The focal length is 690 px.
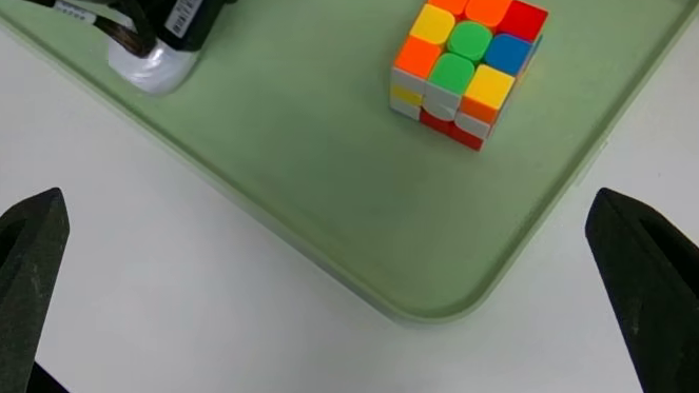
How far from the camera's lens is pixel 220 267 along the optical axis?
37.4cm

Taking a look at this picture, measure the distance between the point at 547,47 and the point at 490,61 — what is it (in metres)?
0.077

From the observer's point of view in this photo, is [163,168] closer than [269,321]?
No

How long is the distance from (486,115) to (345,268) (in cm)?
10.7

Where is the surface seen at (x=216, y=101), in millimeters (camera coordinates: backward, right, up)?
(-399, -79, 55)

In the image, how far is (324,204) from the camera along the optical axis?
379 millimetres

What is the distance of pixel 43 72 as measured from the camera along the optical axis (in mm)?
413

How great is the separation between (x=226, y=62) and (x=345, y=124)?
82mm

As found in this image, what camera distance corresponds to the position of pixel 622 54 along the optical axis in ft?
1.291

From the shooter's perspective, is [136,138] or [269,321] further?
[136,138]

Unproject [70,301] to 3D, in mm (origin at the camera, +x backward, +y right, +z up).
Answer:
(-373, -160, -60)

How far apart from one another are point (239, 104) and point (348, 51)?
7.0cm

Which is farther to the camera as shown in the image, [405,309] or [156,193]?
[156,193]

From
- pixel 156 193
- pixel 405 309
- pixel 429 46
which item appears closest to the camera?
pixel 429 46

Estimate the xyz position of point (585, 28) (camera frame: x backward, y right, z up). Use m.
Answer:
(-0.398, 0.127, 0.091)

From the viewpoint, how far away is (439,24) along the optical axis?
1.123ft

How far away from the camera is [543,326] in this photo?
1.176 ft

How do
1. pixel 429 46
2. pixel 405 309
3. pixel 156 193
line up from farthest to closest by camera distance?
pixel 156 193 > pixel 405 309 > pixel 429 46

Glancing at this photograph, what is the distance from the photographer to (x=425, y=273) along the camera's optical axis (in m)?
0.366

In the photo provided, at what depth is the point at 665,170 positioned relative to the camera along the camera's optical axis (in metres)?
0.377

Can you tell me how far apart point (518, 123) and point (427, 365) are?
139 millimetres

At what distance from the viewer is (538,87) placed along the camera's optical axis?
39.1 cm

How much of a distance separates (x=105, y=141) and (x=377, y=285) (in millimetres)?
182
